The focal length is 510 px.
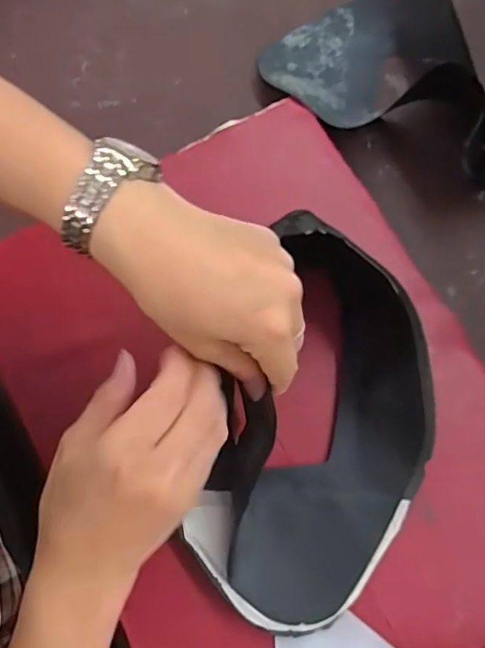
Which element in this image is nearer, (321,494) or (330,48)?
(321,494)

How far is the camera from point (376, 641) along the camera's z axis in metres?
0.302

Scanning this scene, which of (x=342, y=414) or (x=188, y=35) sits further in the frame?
(x=188, y=35)

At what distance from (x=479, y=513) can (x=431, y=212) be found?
23.1cm

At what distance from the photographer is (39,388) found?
346mm

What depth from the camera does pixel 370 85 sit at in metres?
0.458

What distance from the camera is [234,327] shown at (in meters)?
0.248

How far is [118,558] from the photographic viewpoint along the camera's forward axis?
0.235 meters

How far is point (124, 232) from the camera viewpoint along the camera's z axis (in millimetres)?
243

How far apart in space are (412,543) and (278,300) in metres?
0.202

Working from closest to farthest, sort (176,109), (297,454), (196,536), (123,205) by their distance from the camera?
(123,205), (196,536), (297,454), (176,109)

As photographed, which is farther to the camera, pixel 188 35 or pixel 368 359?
pixel 188 35

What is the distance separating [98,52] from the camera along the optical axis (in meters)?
0.438

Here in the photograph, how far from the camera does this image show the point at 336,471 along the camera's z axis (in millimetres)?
339

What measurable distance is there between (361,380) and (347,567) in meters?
0.123

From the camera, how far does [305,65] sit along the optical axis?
0.456 meters

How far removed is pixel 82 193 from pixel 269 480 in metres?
0.210

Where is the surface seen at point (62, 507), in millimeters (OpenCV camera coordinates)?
(-88, 90, 229)

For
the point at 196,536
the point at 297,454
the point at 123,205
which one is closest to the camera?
the point at 123,205

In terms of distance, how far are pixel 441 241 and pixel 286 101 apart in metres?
0.163

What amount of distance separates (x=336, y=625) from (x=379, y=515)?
0.075m

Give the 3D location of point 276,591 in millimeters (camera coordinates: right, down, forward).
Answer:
(21, 169, 304)

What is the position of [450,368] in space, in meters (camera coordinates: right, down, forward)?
(0.144, 0.035, 0.374)
